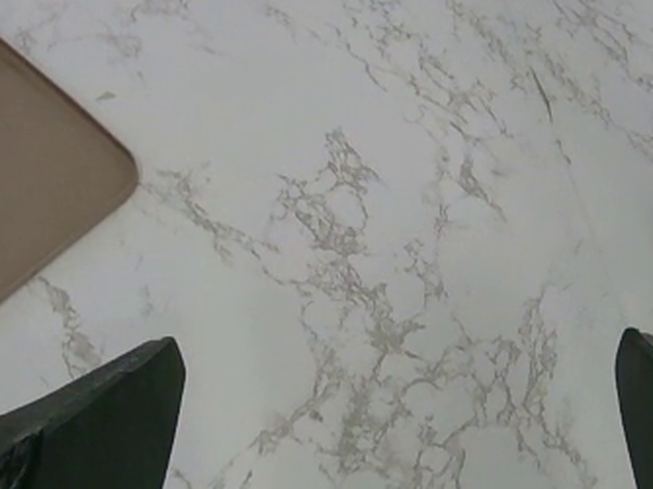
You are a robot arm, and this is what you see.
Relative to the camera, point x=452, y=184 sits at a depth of 501 mm.
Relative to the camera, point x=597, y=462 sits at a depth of 426 mm.
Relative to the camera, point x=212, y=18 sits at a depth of 551 mm.
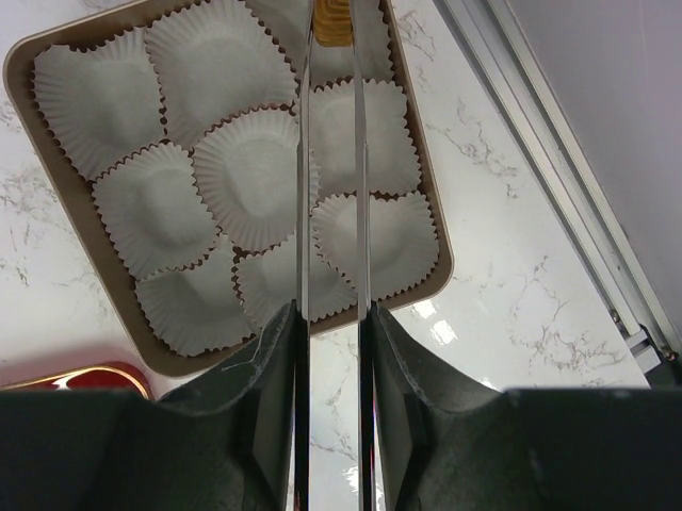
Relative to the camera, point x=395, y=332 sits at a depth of 114 mm.
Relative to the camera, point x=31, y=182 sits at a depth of 254 mm.
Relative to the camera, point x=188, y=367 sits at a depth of 244 mm.
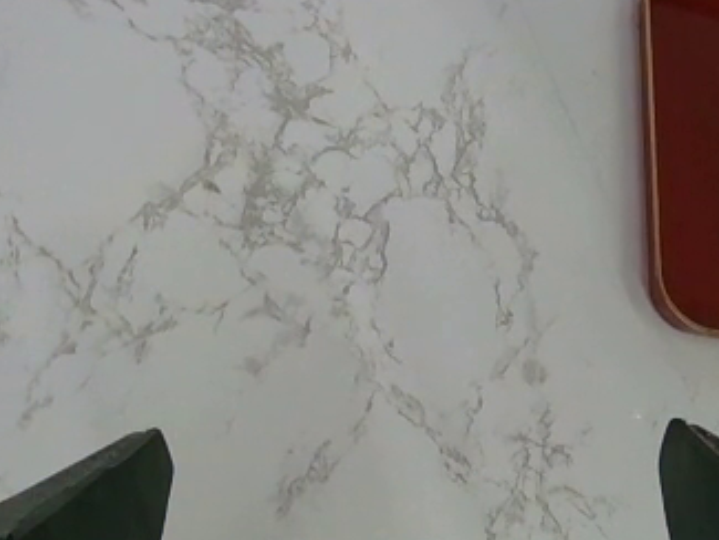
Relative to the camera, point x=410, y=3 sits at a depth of 483 mm.
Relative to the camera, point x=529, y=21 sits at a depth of 498 mm.
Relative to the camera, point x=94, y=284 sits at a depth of 385 mm.
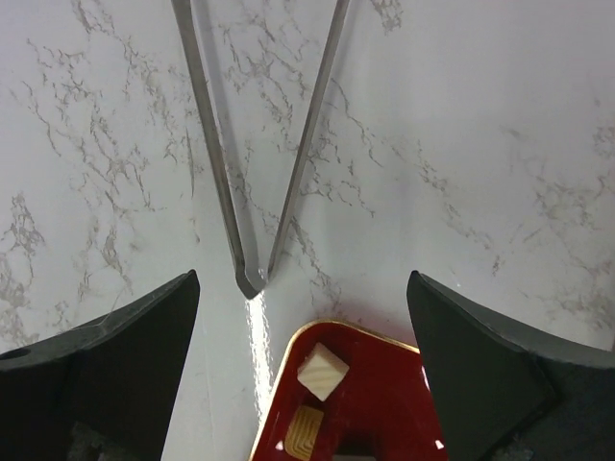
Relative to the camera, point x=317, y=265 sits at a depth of 260 mm.
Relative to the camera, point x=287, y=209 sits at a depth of 261 mm.
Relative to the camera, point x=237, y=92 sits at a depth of 268 mm.
